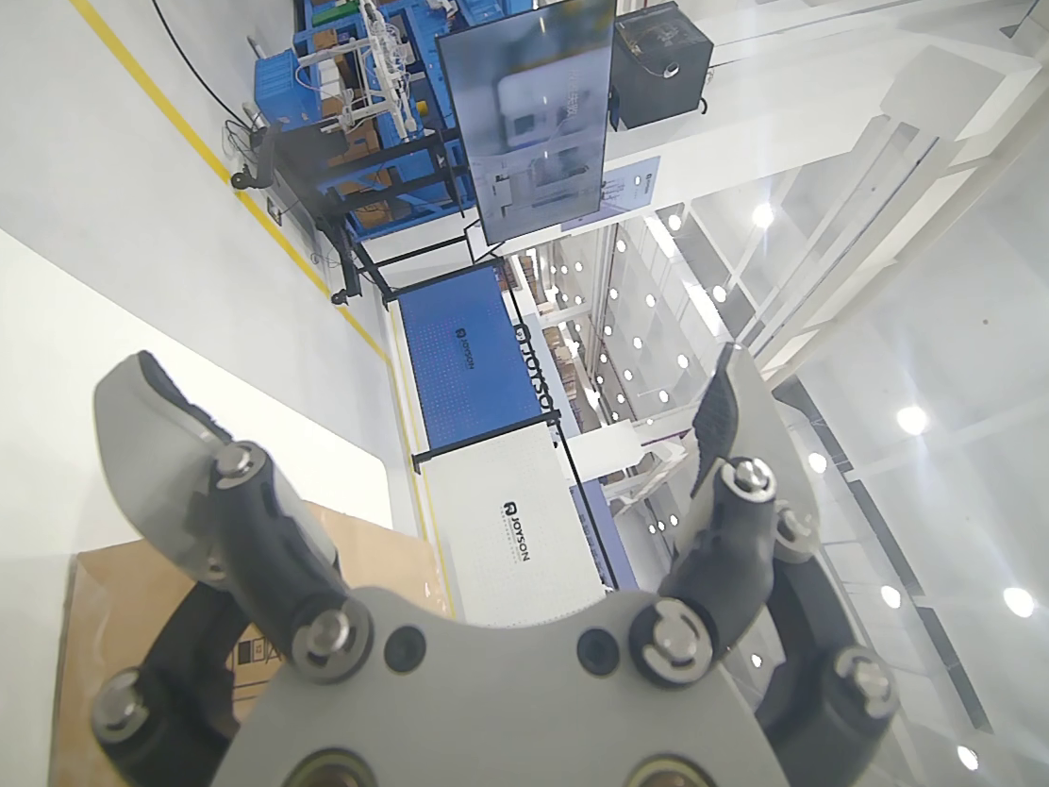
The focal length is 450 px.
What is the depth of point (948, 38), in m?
3.252
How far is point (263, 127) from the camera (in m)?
2.270
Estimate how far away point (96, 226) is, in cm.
118.4
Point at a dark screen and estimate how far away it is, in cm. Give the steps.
Location: (541, 118)
Endpoints: (462, 140), (608, 102)
Size in the image = sqrt((608 - 462)^2 + (140 - 102)^2) = 151 px
True size ≈ 80.2 cm
Distance = focal length * true size / size in the image = 450 * 80.2 / 151 = 239.0 cm
